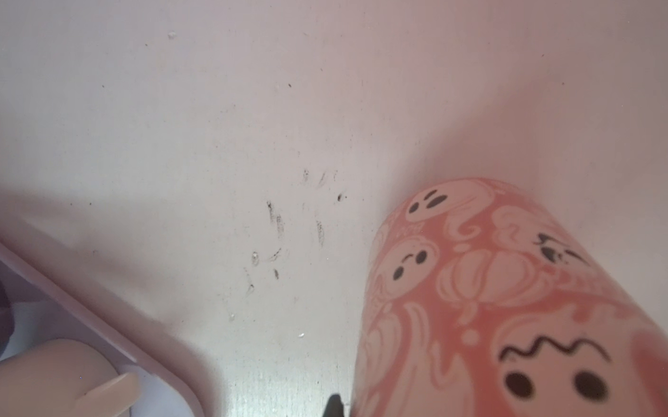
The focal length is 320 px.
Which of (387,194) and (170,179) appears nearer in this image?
(387,194)

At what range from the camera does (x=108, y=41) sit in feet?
0.626

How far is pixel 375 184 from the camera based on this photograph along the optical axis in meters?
0.169

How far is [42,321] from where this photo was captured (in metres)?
0.205

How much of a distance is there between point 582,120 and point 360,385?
0.525ft

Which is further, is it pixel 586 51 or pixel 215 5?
pixel 215 5

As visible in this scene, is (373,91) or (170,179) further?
(170,179)

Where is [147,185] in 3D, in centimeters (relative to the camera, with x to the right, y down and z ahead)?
(-10.6, -1.1, 19.0)

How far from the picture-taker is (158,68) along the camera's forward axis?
0.186m

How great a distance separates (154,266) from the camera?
19.2 centimetres

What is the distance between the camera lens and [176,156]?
18.7 centimetres

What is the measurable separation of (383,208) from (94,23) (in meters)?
0.187

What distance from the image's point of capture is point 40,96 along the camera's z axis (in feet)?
0.655

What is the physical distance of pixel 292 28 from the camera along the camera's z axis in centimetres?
17.3

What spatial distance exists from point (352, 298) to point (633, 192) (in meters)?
0.150

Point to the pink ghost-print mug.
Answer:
[532,339]

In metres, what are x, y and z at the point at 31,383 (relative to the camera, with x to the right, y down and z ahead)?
(-0.155, 0.085, 0.169)

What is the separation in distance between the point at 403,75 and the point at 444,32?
27 millimetres
